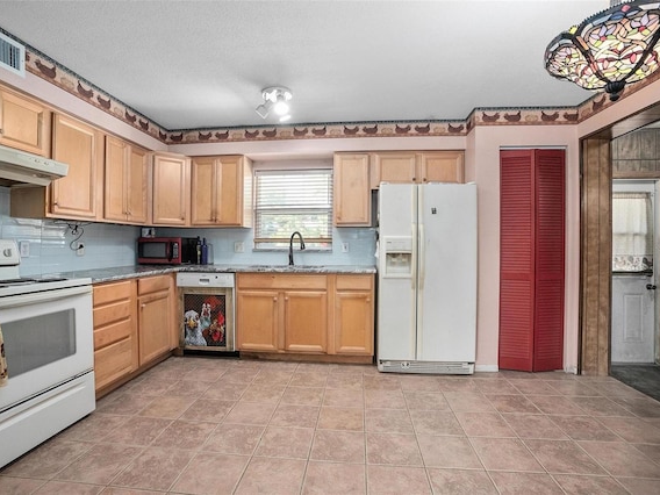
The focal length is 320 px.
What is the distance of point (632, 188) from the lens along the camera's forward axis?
10.9ft

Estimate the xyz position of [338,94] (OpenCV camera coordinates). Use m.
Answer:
(0.07, -1.33, 2.80)

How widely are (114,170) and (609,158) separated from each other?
441cm

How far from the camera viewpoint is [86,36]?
6.68ft

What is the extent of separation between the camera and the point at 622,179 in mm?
3322

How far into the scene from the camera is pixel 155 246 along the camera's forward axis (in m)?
3.51

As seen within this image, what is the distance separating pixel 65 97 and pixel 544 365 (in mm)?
4592

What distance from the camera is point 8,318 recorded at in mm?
1672

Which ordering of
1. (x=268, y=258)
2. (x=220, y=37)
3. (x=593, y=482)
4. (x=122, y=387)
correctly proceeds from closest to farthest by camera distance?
1. (x=593, y=482)
2. (x=220, y=37)
3. (x=122, y=387)
4. (x=268, y=258)

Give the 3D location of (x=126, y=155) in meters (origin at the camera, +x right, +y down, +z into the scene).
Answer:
(-1.90, -0.86, 3.00)

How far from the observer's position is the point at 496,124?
3034 mm

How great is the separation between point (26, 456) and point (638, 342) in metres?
5.08

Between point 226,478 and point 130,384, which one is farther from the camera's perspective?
point 130,384

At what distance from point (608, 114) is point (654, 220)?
1.48 meters

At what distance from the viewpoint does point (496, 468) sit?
66.5 inches

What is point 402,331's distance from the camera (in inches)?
116

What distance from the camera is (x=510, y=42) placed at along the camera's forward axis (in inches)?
82.0

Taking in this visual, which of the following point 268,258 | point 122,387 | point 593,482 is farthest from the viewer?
point 268,258

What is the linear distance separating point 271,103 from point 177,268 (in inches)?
72.2

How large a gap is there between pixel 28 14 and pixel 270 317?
8.88 ft

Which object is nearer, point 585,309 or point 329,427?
point 329,427

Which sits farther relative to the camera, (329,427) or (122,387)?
(122,387)

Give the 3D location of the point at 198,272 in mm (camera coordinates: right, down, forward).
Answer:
(-1330, 252, 3242)
